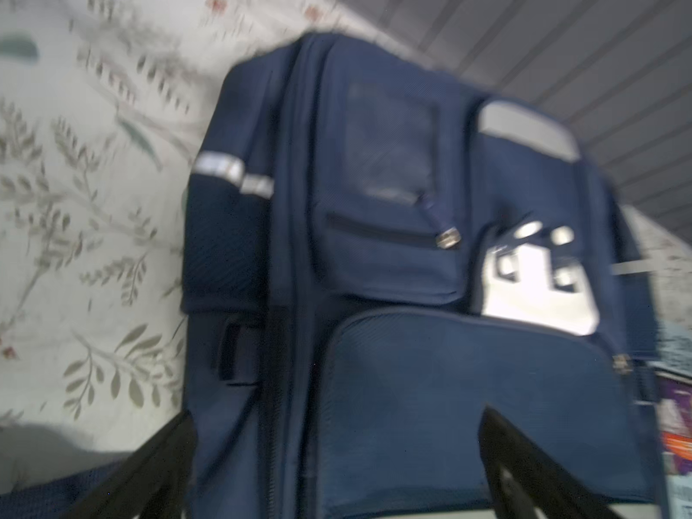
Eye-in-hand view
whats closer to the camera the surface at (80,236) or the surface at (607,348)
surface at (80,236)

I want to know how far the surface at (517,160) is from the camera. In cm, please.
24.4

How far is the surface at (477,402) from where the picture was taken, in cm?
17.1

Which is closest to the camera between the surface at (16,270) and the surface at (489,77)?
surface at (16,270)

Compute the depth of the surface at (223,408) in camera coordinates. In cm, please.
13.2

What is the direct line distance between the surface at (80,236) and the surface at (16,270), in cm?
3.0

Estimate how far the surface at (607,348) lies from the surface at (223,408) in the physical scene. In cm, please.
27.9

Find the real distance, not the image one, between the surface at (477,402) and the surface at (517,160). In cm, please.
18.1

